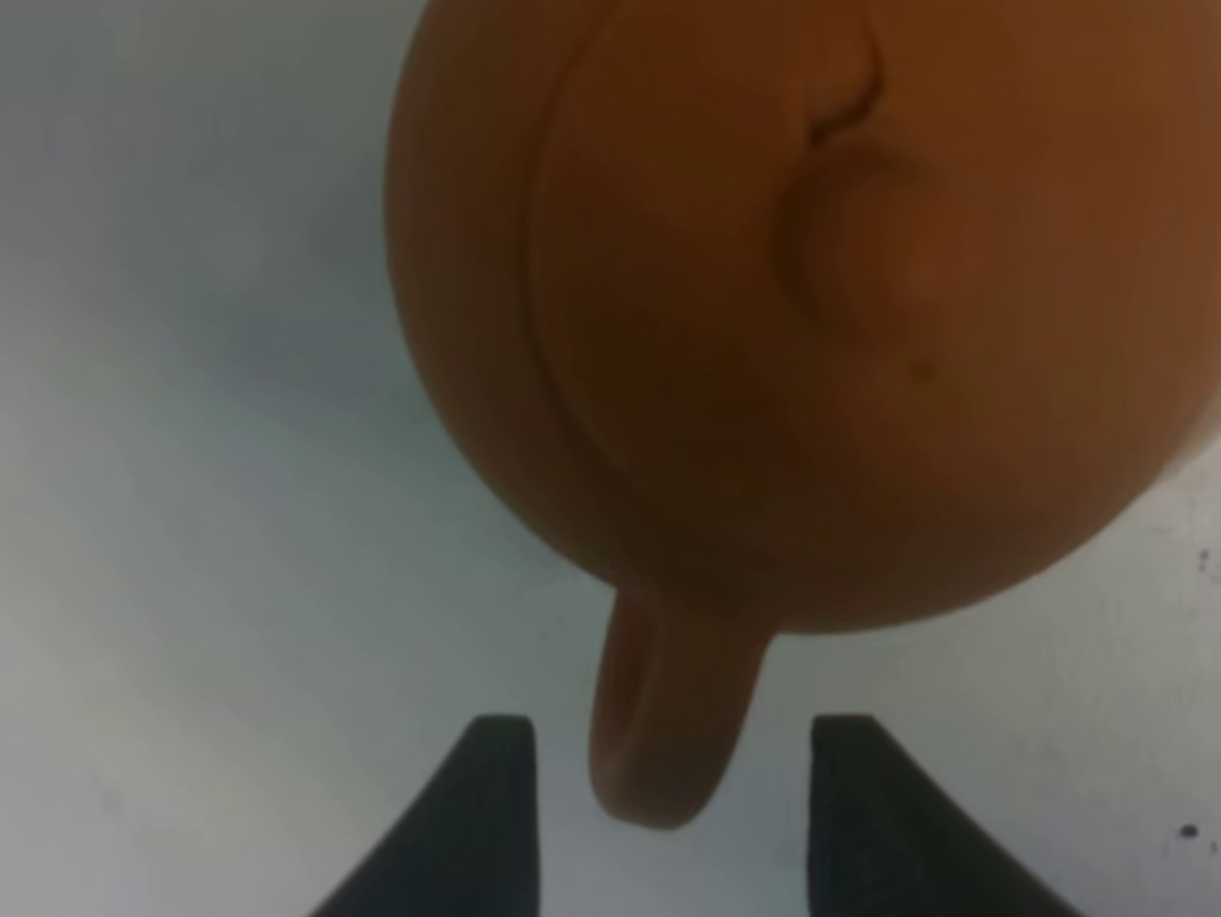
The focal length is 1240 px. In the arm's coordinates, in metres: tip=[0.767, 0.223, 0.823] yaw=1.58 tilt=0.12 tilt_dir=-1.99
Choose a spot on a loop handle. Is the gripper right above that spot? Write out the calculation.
Loop handle: at (660, 730)
Spot straight below the gripper: (691, 714)
Error right in the image ≈ -0.003 m
Error up in the image ≈ -0.002 m
Image right, in the arm's axes = (cos(yaw), sin(yaw)) = (cos(1.58), sin(1.58)) = (-0.009, 1.000)
Image up, in the arm's axes = (-sin(yaw), cos(yaw)) = (-1.000, -0.009)
Move = error right × image right + error up × image up = -0.003 × (-0.009, 1.000) + (-0.002) × (-1.000, -0.009) = (0.002, -0.003) m
Target = tip + move = (0.767, 0.223) + (0.002, -0.003) = (0.769, 0.220) m
Length of the move = √(0.002² + (-0.003)²) = 0.004 m
Lined up (within 0.02 m)? 0.004 < 0.02, so yes
